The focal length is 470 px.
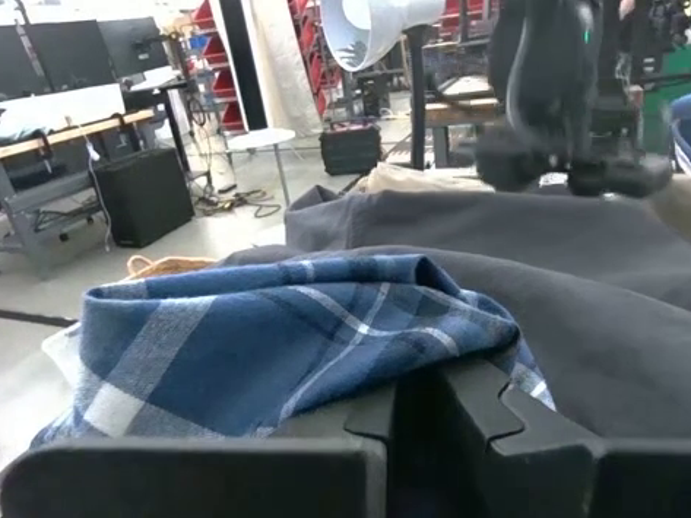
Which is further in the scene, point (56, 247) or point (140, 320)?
point (56, 247)

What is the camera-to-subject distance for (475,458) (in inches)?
2.47

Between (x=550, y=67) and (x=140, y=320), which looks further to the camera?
(x=550, y=67)

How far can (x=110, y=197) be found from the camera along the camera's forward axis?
333.2cm

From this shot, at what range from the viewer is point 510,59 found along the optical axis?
310mm

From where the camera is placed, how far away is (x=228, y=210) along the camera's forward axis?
3.75 metres

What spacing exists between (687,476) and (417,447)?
5.4 centimetres

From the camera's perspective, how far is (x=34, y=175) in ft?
10.92

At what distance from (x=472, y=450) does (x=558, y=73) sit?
29.9 cm

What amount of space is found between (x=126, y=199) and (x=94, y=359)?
11.480 feet

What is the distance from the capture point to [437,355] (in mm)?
82

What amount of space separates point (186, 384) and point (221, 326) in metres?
0.01

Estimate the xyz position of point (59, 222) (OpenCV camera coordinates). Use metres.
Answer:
(-1.968, -0.251, 3.338)

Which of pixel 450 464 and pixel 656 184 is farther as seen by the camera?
pixel 656 184

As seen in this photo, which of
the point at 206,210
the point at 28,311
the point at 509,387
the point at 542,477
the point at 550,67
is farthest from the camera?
the point at 206,210

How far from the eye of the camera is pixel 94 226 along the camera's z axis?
12.212 ft

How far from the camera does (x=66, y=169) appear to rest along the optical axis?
348.1 centimetres

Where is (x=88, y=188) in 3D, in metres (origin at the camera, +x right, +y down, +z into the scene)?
(-1.826, -0.499, 3.447)

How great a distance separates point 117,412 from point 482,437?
0.07 meters

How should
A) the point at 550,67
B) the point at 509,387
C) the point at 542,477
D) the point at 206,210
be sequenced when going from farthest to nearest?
the point at 206,210 > the point at 550,67 > the point at 509,387 > the point at 542,477

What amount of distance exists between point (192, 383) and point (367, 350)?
38 millimetres

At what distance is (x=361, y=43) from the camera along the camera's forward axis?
61.6 cm

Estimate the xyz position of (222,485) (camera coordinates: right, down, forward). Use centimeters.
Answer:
(-0.9, 1.7, 3.5)
